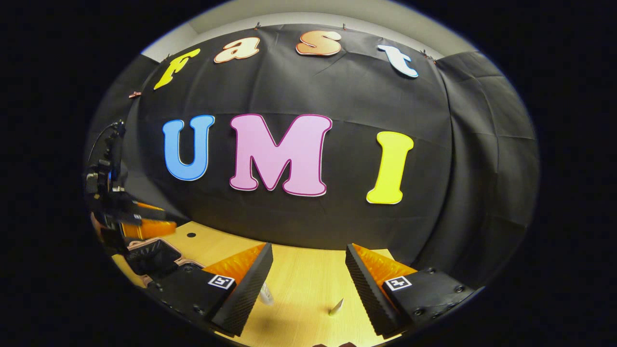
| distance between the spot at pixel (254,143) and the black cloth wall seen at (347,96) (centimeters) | 37.6 |
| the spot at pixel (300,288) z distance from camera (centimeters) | 38.0 |
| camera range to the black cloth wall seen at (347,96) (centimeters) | 46.1 |
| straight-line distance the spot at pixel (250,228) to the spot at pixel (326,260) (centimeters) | 36.7 |
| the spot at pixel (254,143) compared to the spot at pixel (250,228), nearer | spot at pixel (254,143) |
